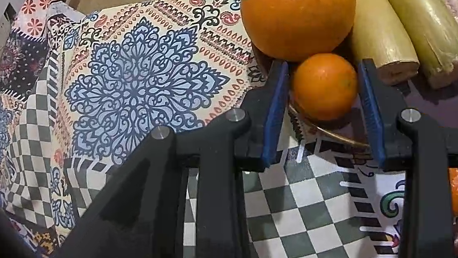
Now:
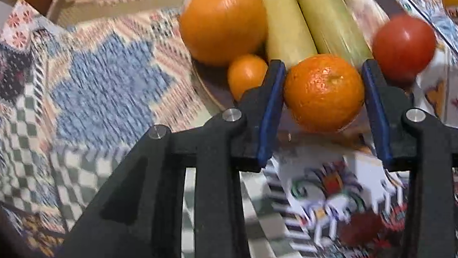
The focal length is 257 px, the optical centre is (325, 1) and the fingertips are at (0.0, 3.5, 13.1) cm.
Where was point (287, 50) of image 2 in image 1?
[377, 41]
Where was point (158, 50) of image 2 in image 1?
[203, 41]
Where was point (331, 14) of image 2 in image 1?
out of view
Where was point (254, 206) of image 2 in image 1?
[339, 231]
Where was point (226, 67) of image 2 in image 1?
[298, 63]
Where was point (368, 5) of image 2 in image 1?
out of view
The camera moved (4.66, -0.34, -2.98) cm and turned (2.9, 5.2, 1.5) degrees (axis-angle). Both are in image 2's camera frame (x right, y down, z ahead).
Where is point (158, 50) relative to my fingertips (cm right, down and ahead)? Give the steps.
In image 1: (203, 41)
Lens distortion: too large to triangulate
Estimated depth ≈ 19.8 cm
Right of the camera ≈ -15.4 cm
Down from the camera ≈ 4.5 cm
From the fingertips = (right, down, depth) - fingertips = (-15.4, 4.5, 19.8) - (0.0, 3.5, 13.1) = (-15.4, 1.0, 6.7) cm
Between the fingers? no
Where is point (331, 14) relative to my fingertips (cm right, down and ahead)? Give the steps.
In image 1: out of view, so can't triangulate
Estimated depth ≈ 19.2 cm
Right of the camera = (x - centre x) · depth / focal length = (331 - 325) · 19.2 / 257 = 0.4 cm
Down from the camera = (y - centre y) · depth / focal length = (14 - 1) · 19.2 / 257 = 1.0 cm
From the fingertips = (right, down, depth) - fingertips = (0.4, 1.0, 19.2) - (0.0, 3.5, 13.1) = (0.4, -2.5, 6.1) cm
Between the fingers? no
